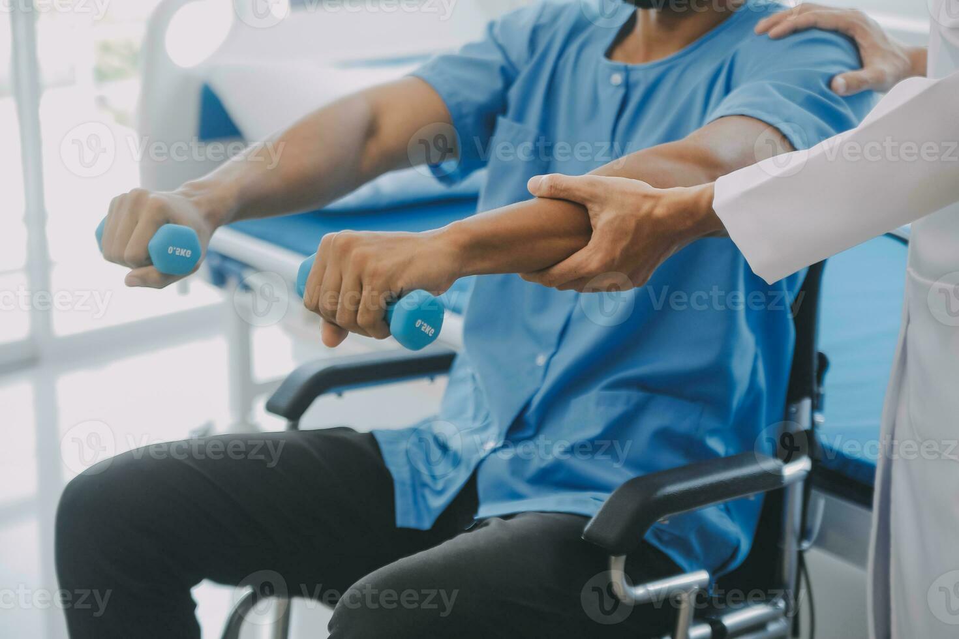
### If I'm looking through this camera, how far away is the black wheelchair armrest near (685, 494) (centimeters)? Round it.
174 cm.

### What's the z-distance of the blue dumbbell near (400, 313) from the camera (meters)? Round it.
1.52 m.

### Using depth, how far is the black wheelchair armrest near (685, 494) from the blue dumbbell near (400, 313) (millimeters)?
447 mm.

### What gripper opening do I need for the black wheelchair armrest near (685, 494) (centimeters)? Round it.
5 cm.

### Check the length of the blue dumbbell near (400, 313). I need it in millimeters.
161 mm.

